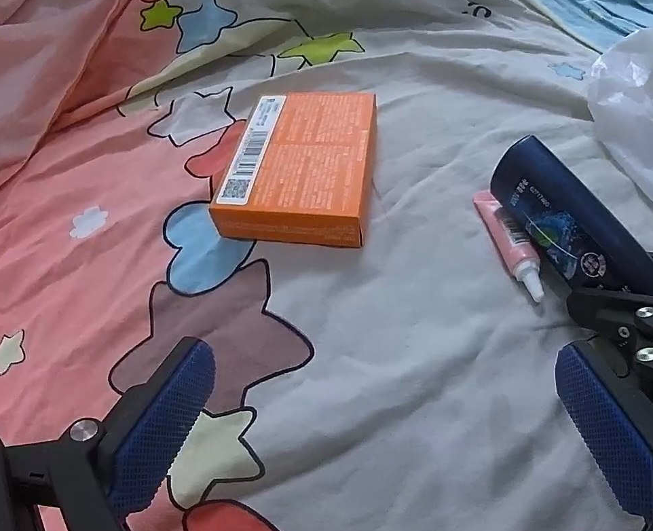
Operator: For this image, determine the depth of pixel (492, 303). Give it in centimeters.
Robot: It's about 17.8 centimeters away.
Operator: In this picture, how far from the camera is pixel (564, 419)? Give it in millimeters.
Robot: 140 millimeters or so.
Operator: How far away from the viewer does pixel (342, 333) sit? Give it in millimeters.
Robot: It's about 181 millimeters away.
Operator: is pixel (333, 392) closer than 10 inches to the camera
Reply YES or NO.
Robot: YES
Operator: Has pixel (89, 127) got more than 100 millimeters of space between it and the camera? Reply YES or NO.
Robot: YES
